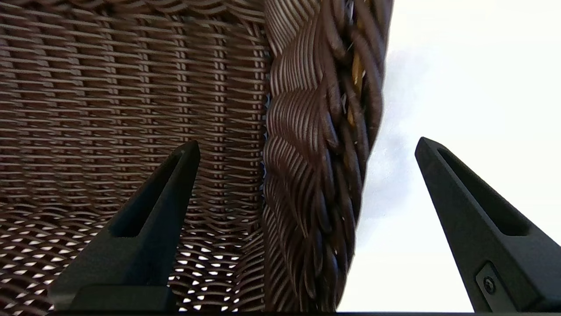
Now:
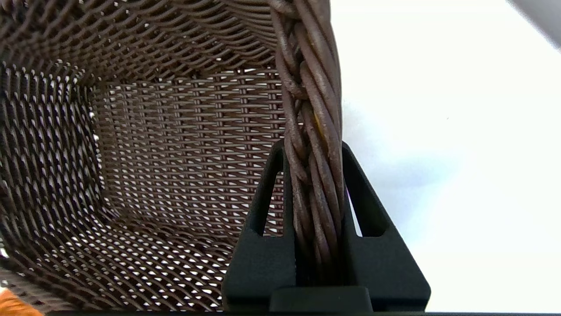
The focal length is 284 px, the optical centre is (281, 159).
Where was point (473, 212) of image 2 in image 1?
[454, 122]
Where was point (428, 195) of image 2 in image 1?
[404, 94]
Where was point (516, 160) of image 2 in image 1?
[528, 54]
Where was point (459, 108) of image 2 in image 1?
out of view
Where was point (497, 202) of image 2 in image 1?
[487, 111]
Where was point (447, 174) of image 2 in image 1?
[436, 65]
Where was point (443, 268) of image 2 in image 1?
[401, 191]
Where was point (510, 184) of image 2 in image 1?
[509, 89]
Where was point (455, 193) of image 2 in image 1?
[439, 94]
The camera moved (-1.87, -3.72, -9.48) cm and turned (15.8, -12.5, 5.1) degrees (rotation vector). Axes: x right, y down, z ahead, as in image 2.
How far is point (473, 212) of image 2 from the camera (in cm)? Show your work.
Same point in image 1: (454, 122)
Lens distortion: small
With the camera's turn undone = (454, 122) rotated by (-15.8, 12.5, -5.1) degrees = (551, 180)
Shift in x = 551 - 473 = 78 px
Pixels from centre = 551 - 281 = 270 px
Depth = (focal length × move right - pixels from centre × move ahead) / shift = (284 × (-1.87) - 270 × (-9.48)) / 78 = (-531.08 - (-2559.6)) / 78 = 2028.52 / 78 = 26.0 cm
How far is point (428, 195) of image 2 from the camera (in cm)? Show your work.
Same point in image 1: (404, 94)
Lens distortion: small
With the camera's turn undone = (404, 94) rotated by (-15.8, 12.5, -5.1) degrees = (478, 156)
Shift in x = 478 - 428 = 50 px
Pixels from centre = 478 - 281 = 197 px
Depth = (focal length × move right - pixels from centre × move ahead) / shift = (284 × (-1.87) - 197 × (-9.48)) / 50 = (-531.08 - (-1867.56)) / 50 = 1336.48 / 50 = 26.7 cm
